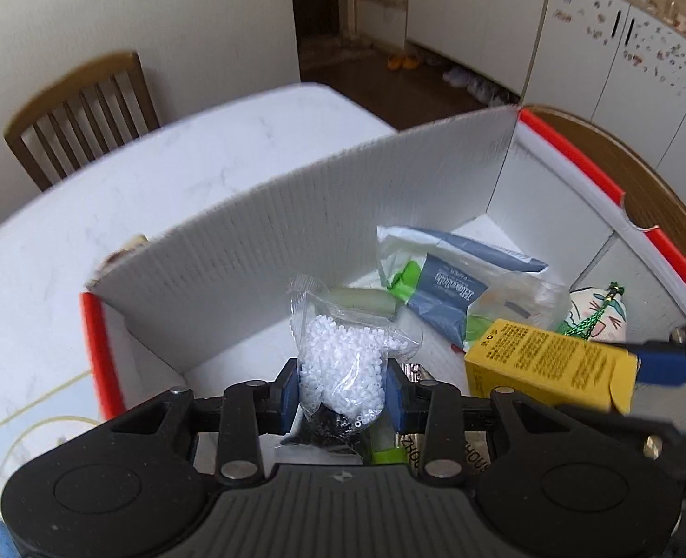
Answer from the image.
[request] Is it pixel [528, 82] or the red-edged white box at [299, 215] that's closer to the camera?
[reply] the red-edged white box at [299, 215]
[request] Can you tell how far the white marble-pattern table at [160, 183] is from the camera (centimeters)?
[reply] 32.3 cm
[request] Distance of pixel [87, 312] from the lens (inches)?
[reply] 4.7 in
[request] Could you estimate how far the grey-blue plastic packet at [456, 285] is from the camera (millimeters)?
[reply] 192 mm
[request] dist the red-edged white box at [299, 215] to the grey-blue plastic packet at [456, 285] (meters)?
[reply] 0.096 m
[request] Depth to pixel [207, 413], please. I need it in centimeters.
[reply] 8.7 cm
